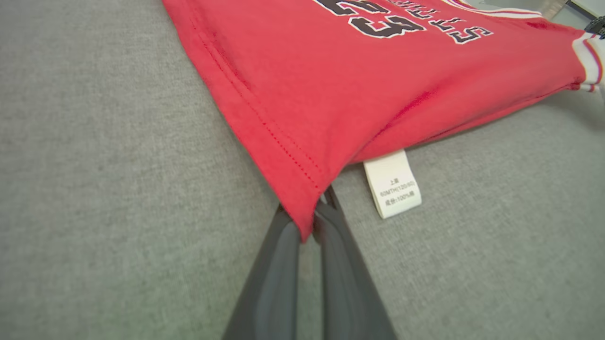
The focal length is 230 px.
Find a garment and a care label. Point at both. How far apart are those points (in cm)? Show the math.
Garment: pixel (331, 70), depth ~ 14.3 cm
Care label: pixel (392, 183), depth ~ 11.4 cm
Gap in the image plane ~ 7.3 cm
Depth gap = 14.3 - 11.4 = 2.9 cm
Total distance = sqrt(gap in the image plane**2 + depth gap**2) = sqrt(7.3**2 + 2.9**2) = 7.9 cm
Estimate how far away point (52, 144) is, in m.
0.098
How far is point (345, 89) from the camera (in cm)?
13.3
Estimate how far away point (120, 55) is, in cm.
13.5
